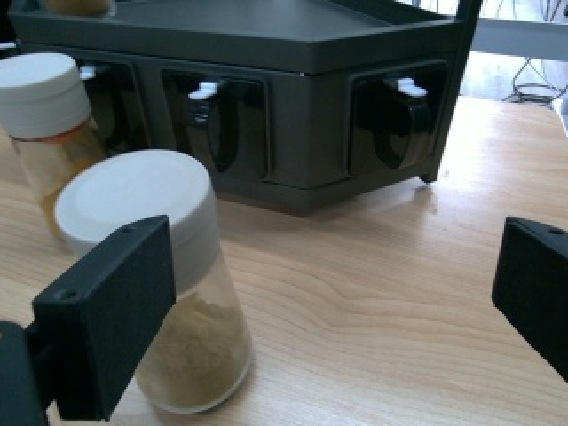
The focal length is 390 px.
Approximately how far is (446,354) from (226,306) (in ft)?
0.484

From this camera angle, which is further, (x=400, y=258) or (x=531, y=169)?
(x=531, y=169)

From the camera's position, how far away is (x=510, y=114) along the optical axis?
0.471 metres

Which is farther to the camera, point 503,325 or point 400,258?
point 400,258

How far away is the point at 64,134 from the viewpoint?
26.0 centimetres

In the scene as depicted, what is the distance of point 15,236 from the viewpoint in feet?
1.091

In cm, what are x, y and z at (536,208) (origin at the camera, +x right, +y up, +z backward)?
(23.0, 0.4, -33.9)

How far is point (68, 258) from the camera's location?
0.311 meters

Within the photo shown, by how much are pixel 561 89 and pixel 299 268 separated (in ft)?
7.288

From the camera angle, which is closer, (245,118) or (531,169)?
(245,118)

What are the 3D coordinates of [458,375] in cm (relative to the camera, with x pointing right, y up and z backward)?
(10.6, -9.9, -22.9)

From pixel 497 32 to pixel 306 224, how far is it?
1742 mm

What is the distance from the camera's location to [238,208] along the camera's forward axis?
1.148 ft

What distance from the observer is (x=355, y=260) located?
0.983ft

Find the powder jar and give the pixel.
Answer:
(181, 293)

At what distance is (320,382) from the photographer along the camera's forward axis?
229 mm

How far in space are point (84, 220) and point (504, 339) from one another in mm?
252

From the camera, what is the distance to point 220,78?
266 mm
